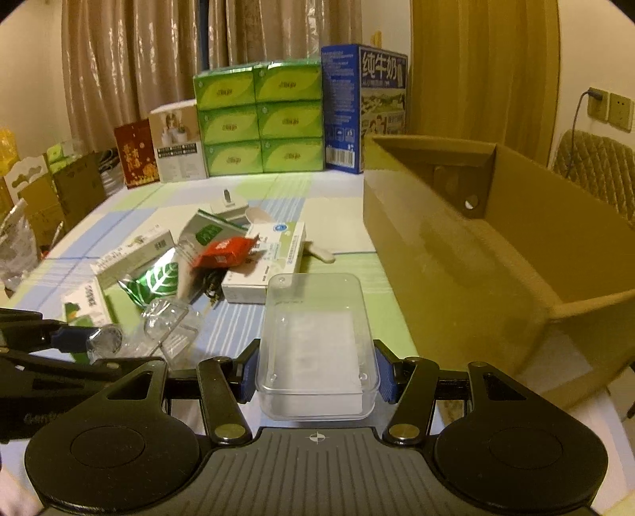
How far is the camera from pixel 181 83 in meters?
1.23

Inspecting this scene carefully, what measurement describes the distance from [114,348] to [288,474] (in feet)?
0.61

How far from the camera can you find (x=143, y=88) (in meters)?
1.20

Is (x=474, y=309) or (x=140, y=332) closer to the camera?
(x=474, y=309)

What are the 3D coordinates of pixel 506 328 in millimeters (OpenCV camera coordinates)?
(86, 24, 113)

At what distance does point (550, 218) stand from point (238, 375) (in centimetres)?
36.0

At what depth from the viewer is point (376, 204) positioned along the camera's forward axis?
0.33 m

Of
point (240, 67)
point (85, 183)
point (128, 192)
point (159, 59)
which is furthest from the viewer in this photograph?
point (159, 59)

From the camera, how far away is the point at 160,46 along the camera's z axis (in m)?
1.09

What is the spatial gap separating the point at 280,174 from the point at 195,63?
3.803ft

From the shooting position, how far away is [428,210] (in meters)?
0.19

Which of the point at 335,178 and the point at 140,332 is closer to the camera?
the point at 140,332

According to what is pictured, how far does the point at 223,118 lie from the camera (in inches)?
21.65

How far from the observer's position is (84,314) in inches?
9.37

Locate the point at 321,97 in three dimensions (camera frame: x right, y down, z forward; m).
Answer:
(0.010, -0.354, 0.521)

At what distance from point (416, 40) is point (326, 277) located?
727 millimetres

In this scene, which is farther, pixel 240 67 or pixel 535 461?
pixel 240 67

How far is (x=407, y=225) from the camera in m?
0.24

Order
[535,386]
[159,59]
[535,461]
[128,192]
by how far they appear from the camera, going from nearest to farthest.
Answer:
[535,461] → [535,386] → [128,192] → [159,59]

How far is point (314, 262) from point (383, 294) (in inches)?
3.77

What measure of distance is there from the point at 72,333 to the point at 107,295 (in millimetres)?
195

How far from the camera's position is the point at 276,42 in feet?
3.78

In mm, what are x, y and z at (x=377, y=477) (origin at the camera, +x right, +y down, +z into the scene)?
(11, 37, 45)
